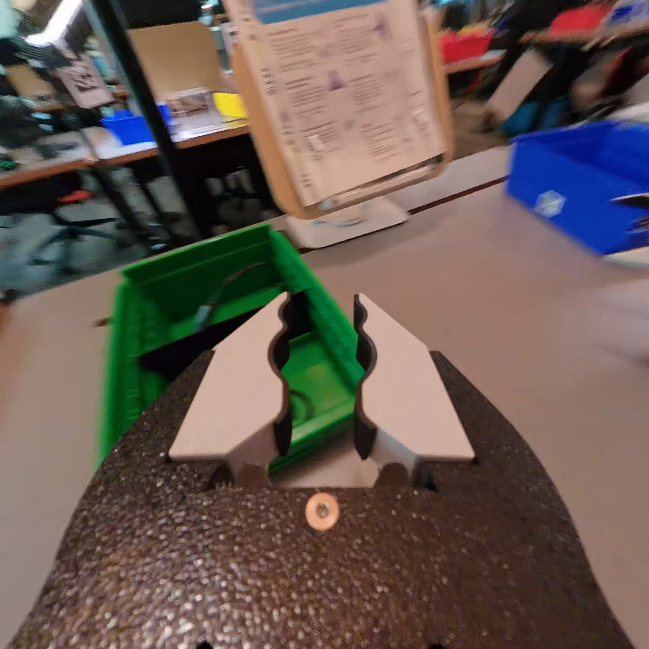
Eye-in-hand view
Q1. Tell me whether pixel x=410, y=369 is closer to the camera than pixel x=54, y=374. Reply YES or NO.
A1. YES.

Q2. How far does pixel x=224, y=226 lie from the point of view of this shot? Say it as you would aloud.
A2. Two hundred eight centimetres.

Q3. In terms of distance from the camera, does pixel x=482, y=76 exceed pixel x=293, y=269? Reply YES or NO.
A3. YES.

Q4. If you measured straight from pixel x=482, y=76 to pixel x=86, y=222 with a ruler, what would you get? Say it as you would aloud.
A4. Five hundred seventy-three centimetres.

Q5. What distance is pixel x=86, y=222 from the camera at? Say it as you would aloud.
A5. Two hundred fourteen centimetres.

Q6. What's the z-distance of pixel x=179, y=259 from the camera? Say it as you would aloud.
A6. Thirty-seven centimetres.

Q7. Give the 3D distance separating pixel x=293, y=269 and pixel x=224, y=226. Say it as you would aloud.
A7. One hundred ninety-eight centimetres.

